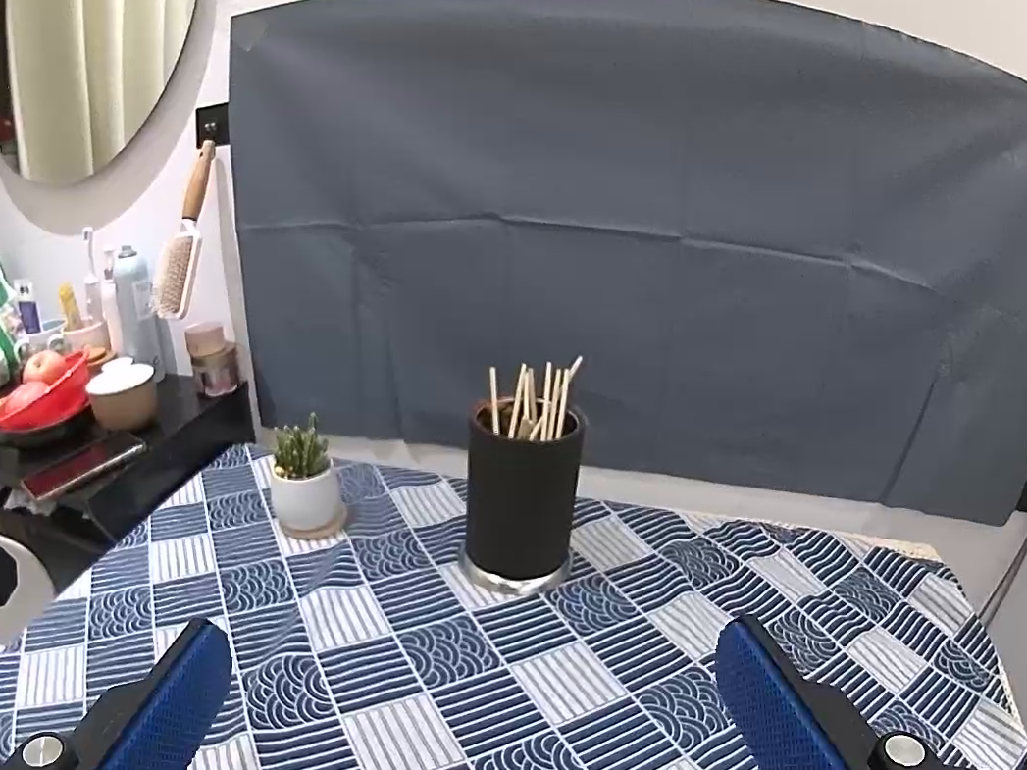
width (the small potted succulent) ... 7 cm.
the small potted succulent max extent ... 12 cm.
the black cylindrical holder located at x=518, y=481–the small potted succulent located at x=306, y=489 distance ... 23 cm.
